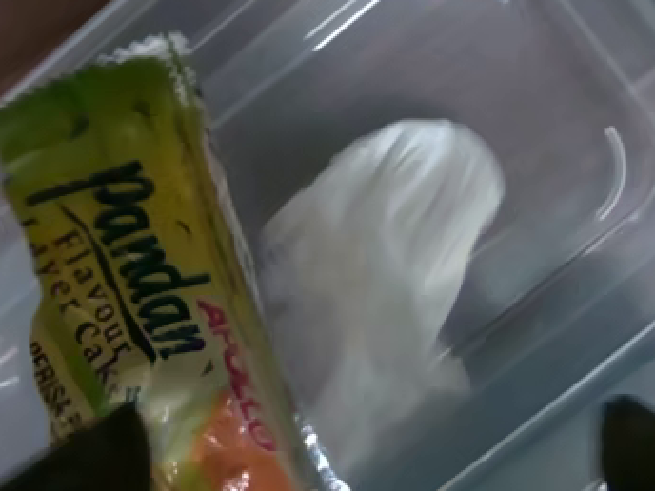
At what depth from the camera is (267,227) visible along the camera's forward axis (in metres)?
0.22

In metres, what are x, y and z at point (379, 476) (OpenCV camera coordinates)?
(0.019, 0.084, 0.229)

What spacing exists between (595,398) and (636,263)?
0.05 meters

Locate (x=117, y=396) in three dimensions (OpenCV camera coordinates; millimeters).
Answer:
(-41, 29, 126)

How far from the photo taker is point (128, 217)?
4.74 inches

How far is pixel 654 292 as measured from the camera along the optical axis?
0.698 feet

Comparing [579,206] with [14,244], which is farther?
[14,244]

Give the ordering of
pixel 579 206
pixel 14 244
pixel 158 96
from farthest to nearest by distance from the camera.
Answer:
pixel 14 244 → pixel 579 206 → pixel 158 96

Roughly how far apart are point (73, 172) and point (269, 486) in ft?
0.23

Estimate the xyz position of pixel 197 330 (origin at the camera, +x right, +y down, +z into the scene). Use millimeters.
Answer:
(-25, 16, 122)

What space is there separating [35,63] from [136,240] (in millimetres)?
144

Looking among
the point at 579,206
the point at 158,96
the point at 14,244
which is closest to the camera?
the point at 158,96

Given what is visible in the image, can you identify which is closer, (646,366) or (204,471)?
(204,471)

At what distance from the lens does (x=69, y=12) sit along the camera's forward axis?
0.23 meters

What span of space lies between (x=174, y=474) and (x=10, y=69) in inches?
6.91

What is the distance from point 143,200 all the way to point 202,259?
1.6 centimetres

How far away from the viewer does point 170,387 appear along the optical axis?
124mm

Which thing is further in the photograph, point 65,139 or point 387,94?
point 387,94

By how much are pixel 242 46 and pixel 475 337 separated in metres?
0.13

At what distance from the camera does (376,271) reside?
203mm

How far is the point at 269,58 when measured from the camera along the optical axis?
0.22 m

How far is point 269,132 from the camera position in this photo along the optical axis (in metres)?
0.22

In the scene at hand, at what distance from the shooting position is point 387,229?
20.3cm
